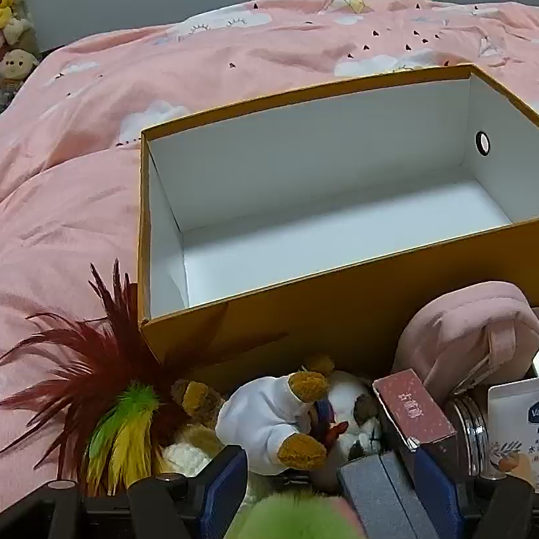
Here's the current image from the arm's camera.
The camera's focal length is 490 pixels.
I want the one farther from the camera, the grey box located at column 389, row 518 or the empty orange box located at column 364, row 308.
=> The empty orange box sits farther back.
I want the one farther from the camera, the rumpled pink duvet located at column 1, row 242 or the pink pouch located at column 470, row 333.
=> The rumpled pink duvet sits farther back.
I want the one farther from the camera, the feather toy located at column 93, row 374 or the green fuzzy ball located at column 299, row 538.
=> The feather toy sits farther back.
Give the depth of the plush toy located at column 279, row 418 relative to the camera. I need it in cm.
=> It's roughly 22.7 cm from the lens.
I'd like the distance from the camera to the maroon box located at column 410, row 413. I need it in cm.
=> Roughly 24.1 cm.
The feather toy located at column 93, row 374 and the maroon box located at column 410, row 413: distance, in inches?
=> Approximately 7.2 in.
